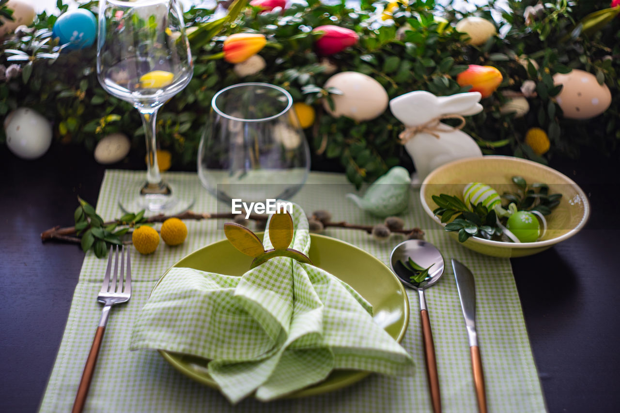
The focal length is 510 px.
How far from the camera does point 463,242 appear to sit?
0.57 metres

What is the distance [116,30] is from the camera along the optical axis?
555 mm

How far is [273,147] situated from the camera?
0.62 m

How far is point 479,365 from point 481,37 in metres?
0.51

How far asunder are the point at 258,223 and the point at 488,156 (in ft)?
1.07

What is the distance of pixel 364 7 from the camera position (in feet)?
2.64

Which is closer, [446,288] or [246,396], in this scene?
[246,396]

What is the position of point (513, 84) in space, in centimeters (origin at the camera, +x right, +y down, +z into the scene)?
(31, -19, 78)

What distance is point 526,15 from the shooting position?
779 mm

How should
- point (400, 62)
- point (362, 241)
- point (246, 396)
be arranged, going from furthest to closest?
point (400, 62) → point (362, 241) → point (246, 396)

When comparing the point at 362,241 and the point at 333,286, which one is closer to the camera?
the point at 333,286

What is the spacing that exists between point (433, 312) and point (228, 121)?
1.03ft

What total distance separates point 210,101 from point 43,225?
11.0 inches

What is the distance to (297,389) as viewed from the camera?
15.0 inches

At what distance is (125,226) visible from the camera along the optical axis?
64 cm

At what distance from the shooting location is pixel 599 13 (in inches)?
29.5

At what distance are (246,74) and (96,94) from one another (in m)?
0.22

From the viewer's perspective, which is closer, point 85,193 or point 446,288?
point 446,288

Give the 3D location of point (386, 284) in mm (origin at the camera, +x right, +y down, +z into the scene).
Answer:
(76, 79, 506)

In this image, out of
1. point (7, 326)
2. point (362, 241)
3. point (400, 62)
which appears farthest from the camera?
point (400, 62)

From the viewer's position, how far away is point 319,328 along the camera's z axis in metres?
0.40

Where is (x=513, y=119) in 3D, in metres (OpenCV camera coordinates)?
(0.31, -0.13, 0.78)

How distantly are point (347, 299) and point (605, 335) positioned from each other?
0.30m
